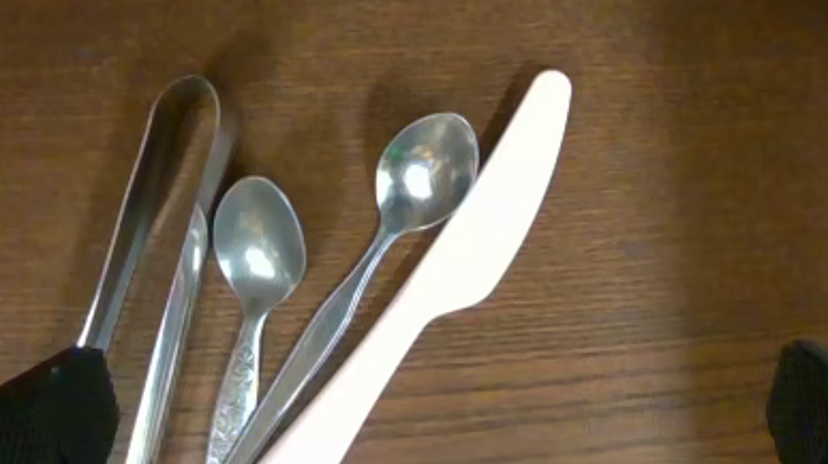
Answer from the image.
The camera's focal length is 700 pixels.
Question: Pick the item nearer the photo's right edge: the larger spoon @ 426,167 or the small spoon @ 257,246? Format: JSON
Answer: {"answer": "the larger spoon"}

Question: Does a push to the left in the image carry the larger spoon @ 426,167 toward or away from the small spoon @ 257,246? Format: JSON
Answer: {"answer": "toward"}

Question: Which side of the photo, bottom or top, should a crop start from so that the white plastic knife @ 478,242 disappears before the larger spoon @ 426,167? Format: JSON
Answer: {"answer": "bottom"}

